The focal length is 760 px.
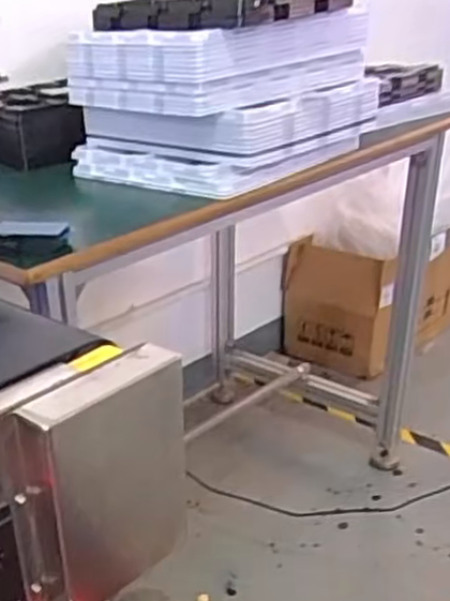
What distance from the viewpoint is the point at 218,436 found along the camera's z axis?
6.015ft

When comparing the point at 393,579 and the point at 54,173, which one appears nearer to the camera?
the point at 54,173

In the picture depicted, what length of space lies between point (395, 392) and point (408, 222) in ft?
1.266

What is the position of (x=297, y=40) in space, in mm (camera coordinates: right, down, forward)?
(85, -325, 1078)

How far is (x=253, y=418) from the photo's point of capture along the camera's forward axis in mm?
1953

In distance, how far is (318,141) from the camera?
1.128 m

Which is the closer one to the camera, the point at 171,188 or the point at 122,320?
the point at 171,188

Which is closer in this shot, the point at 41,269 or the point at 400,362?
the point at 41,269

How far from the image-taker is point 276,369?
1.937 m

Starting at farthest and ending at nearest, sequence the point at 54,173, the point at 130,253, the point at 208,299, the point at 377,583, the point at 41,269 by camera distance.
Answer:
the point at 208,299, the point at 377,583, the point at 54,173, the point at 130,253, the point at 41,269

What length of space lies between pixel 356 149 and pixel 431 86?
0.955 feet

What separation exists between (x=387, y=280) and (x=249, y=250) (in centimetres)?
37.1

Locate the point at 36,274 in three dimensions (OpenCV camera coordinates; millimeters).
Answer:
(-195, -26, 789)

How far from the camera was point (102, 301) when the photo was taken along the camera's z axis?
1791 millimetres

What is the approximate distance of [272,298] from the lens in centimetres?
228.9

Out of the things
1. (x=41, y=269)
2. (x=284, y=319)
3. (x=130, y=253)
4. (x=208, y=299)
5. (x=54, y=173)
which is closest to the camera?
(x=41, y=269)

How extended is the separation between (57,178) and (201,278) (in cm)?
77.2

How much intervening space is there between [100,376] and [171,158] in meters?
0.619

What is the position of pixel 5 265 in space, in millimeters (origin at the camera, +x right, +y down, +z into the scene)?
(-230, -37, 797)

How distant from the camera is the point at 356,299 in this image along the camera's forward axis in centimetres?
227.5

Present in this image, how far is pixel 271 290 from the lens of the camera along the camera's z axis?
2266mm

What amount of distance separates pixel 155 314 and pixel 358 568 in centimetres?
77.6

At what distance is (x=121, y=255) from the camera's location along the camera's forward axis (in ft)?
3.009
